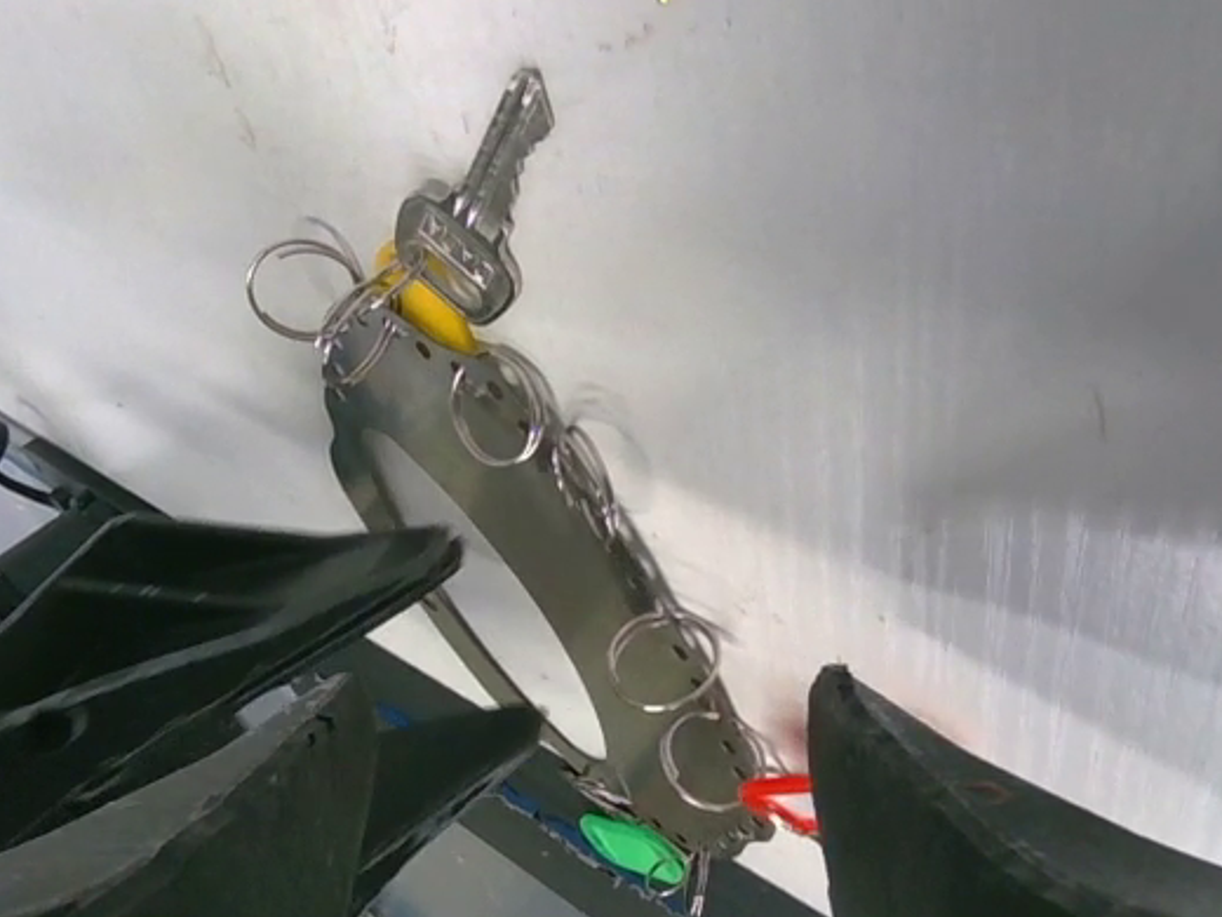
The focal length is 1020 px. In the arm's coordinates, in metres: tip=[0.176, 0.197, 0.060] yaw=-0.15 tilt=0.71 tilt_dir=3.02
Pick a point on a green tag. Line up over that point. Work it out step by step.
Green tag: at (642, 852)
Going straight down, the gripper lands at: (764, 514)
Gap right in the image ~ -0.020 m
Gap up in the image ~ -0.170 m
Image right, in the arm's axes = (cos(yaw), sin(yaw)) = (cos(-0.15), sin(-0.15)) = (0.989, -0.149)
Image up, in the arm's axes = (-sin(yaw), cos(yaw)) = (0.149, 0.989)
Move = gap right * image right + gap up * image up = -0.020 * (0.989, -0.149) + (-0.170) * (0.149, 0.989) = (-0.045, -0.165) m
New position = tip + move = (0.176, 0.197) + (-0.045, -0.165) = (0.131, 0.032) m
Distance to move = sqrt((-0.045)**2 + (-0.165)**2) = 0.171 m
Lined up before the move (within 0.02 m)? 0.171 >= 0.02, so no
